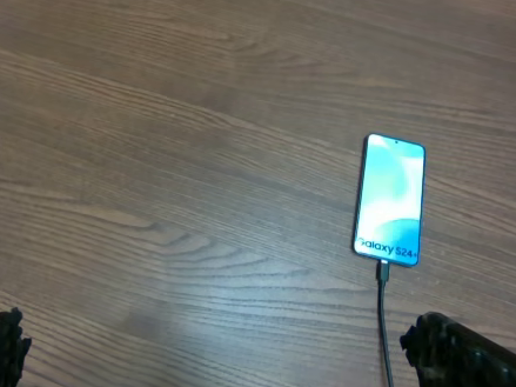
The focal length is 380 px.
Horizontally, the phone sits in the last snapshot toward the right.
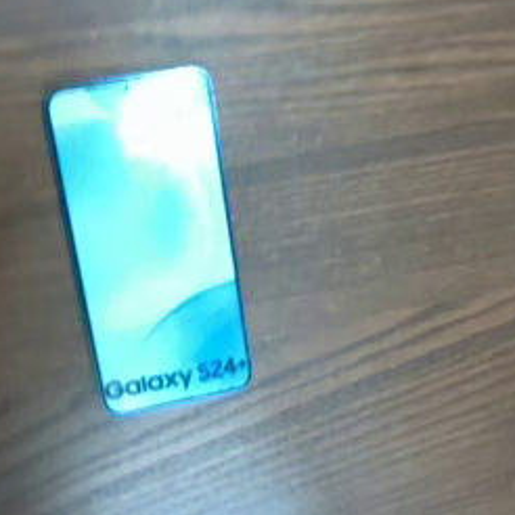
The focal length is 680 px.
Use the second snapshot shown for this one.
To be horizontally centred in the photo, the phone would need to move right.
